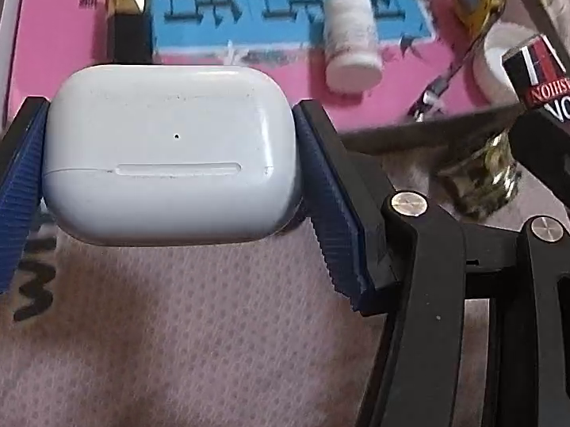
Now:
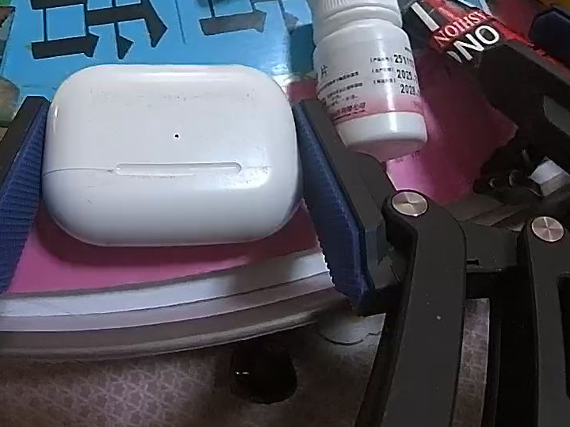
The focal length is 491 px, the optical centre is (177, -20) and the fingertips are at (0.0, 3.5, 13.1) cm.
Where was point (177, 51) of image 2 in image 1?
[247, 27]
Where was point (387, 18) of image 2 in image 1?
[366, 11]
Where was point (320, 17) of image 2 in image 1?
[328, 12]
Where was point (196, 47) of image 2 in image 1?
[258, 25]
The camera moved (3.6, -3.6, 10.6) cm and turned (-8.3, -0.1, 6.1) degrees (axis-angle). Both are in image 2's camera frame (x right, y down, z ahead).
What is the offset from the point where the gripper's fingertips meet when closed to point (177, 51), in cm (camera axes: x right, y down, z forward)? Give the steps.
In image 1: (247, 27)
Lens distortion: small
With the camera's turn undone = (247, 27) rotated by (8.3, 0.1, -6.1) degrees = (249, -52)
Shift in y = -52 - 51 = -103 px
Pixels from centre = -52 - (-20) = -32 px
Depth = (focal length * move down - pixels from centre * move ahead) / shift = (491 * (-3.6) - (-32) * 10.6) / (-103) = (-1767.6 - (-339.2)) / (-103) = -1428.4 / (-103) = 13.9 cm
Right of the camera = (x - centre x) * depth / focal length = (177 - 177) * 13.9 / 491 = 0.0 cm
Down from the camera = (y - centre y) * depth / focal length = (51 - (-20)) * 13.9 / 491 = 2.0 cm
Offset = (right, down, depth) - fingertips = (0.0, 2.0, 13.9) - (0.0, 3.5, 13.1) = (0.0, -1.5, 0.8) cm
Between the fingers? maybe
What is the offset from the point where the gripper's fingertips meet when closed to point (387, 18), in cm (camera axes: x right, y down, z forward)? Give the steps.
In image 1: (366, 11)
Lens distortion: significant, but it mostly cancels in the depth
With the camera's turn undone = (366, 11) rotated by (8.3, 0.1, -6.1) degrees = (366, -81)
Shift in y = -81 - 18 = -99 px
Pixels from centre = -81 - (-20) = -61 px
Depth = (focal length * move down - pixels from centre * move ahead) / shift = (491 * (-3.6) - (-61) * 10.6) / (-99) = (-1767.6 - (-646.6)) / (-99) = -1121 / (-99) = 11.3 cm
Right of the camera ~ 5.2 cm
Down from the camera ~ 0.9 cm
Offset = (right, down, depth) - fingertips = (5.2, 0.9, 11.3) - (0.0, 3.5, 13.1) = (5.2, -2.6, -1.8) cm
Between the fingers? no
